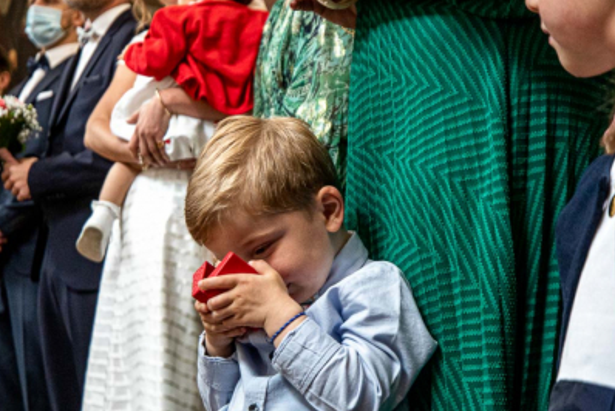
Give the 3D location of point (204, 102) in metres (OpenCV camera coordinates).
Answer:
(-0.26, -0.26, 2.58)

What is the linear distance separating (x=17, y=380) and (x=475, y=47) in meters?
3.42

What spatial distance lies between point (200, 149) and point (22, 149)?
1.87 metres

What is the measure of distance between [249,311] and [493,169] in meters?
0.45

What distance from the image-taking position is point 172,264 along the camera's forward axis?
2.48 m

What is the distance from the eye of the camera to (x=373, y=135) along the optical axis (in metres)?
1.76

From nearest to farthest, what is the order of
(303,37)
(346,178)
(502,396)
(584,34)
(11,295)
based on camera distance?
1. (584,34)
2. (502,396)
3. (346,178)
4. (303,37)
5. (11,295)

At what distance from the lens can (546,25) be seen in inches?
45.5

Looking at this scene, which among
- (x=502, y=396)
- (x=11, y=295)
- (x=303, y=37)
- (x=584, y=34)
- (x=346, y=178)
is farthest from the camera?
(x=11, y=295)

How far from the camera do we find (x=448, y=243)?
1596 mm

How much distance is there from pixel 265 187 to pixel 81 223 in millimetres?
1877

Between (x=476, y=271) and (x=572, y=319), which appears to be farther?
(x=476, y=271)

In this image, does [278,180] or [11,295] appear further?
[11,295]

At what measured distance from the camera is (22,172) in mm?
3894

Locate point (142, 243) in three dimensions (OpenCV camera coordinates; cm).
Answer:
(-42, 10, 254)

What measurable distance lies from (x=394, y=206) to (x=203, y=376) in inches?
19.2

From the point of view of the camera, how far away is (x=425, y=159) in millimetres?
1619

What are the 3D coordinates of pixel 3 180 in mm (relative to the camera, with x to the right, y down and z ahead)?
(-1211, -101, 4014)

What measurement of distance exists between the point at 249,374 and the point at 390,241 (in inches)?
13.4

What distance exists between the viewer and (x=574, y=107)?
63.1 inches

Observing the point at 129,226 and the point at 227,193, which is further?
the point at 129,226

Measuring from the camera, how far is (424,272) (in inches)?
64.6

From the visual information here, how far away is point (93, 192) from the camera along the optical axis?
345 cm
